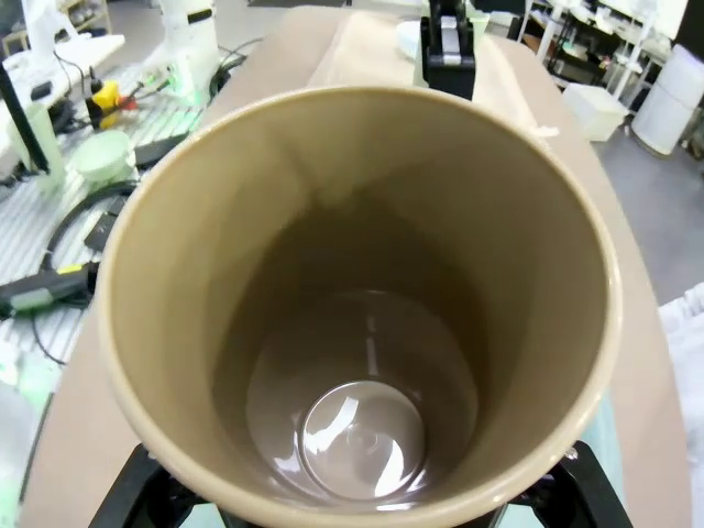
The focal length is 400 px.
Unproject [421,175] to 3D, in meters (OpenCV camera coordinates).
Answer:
(0.019, -0.029, 0.115)

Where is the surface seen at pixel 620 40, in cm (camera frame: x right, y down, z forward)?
(189.3, -167.4, 205.7)

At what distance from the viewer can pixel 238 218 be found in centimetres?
11.2

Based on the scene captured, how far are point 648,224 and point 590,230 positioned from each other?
2331 mm

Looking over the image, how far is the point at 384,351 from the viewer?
0.499 feet

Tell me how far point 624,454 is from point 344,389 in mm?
290

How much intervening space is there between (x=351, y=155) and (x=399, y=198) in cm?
2.1

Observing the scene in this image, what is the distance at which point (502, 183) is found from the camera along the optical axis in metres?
0.100

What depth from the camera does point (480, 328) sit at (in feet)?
0.414

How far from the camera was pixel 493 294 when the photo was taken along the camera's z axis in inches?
4.58

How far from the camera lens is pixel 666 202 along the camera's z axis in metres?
1.945

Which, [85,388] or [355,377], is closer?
[355,377]

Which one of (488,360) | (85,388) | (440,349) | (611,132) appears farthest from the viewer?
(611,132)

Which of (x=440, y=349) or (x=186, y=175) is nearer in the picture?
(x=186, y=175)

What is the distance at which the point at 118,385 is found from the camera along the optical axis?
0.199ft

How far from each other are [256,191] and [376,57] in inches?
23.45

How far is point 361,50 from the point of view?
2.015ft

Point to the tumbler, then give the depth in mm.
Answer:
[359, 319], 153 mm
